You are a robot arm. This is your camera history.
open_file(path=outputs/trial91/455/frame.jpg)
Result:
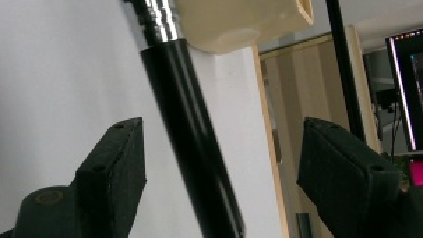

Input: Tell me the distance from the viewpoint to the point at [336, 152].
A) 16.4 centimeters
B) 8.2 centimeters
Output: B
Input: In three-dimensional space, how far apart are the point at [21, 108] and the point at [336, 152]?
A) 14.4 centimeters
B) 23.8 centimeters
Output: A
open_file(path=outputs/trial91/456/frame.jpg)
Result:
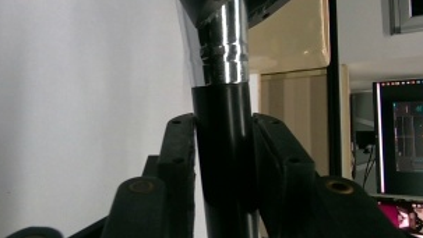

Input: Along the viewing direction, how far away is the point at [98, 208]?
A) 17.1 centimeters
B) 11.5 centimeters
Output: A
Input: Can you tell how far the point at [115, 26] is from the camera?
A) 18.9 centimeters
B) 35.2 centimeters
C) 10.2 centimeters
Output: A
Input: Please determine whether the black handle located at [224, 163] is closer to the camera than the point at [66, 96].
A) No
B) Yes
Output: B
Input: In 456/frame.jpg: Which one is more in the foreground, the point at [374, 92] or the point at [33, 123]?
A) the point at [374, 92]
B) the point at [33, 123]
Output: B
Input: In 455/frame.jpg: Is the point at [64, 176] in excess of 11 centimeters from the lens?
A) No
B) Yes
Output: B
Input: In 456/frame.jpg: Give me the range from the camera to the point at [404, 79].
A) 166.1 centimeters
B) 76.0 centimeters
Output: A
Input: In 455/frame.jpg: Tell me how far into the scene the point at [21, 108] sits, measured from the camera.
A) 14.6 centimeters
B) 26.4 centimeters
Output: A
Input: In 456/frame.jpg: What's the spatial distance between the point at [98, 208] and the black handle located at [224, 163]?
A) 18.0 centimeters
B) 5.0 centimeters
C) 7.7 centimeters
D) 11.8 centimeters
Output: D
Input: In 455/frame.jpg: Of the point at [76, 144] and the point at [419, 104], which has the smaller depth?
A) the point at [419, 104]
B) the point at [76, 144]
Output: B
